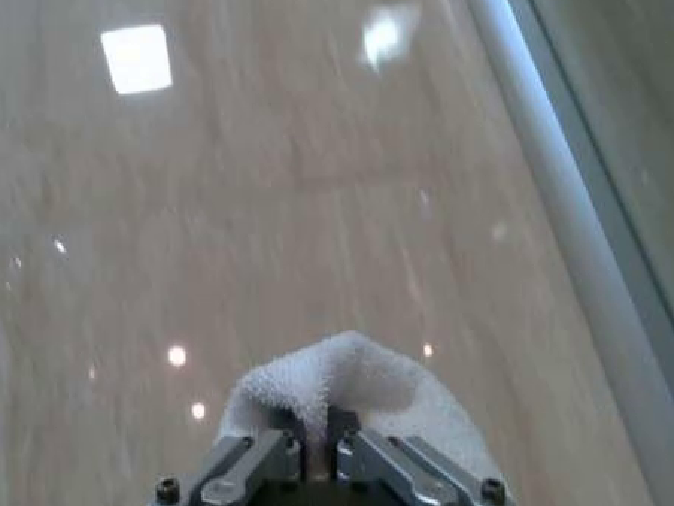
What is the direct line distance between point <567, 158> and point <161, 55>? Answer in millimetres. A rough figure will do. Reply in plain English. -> roughly 351 millimetres
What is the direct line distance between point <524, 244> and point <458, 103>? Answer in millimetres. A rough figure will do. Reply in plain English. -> roughly 113 millimetres
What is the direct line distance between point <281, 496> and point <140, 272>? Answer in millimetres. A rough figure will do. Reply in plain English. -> roughly 244 millimetres
